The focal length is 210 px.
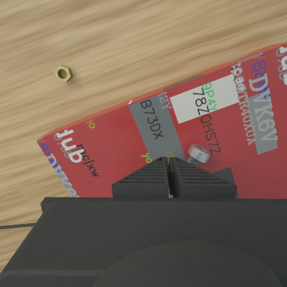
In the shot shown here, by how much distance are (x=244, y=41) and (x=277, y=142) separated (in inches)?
3.71

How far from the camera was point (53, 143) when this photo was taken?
0.189 meters

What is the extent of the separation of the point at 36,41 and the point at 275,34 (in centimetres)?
20.8

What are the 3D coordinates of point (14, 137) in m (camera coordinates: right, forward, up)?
(-0.132, 0.220, 0.007)

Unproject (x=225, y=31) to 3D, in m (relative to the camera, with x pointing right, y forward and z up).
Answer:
(0.071, 0.176, 0.097)

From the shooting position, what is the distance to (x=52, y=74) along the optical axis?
19.5 centimetres

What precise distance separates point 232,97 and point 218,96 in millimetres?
12

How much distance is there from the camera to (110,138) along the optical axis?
18.5 centimetres

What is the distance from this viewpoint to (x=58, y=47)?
0.187 m

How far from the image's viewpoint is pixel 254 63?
0.158 m

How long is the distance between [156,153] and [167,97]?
0.052 meters

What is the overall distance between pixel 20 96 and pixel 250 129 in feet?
0.706

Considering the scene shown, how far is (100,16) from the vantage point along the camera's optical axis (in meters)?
0.176

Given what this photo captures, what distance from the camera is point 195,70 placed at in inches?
7.41

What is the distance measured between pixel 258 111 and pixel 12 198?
27.6 cm

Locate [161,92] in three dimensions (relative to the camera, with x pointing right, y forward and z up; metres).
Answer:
(0.015, 0.170, 0.042)

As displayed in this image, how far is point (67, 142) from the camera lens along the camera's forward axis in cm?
18.8

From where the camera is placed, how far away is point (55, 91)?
0.201 m
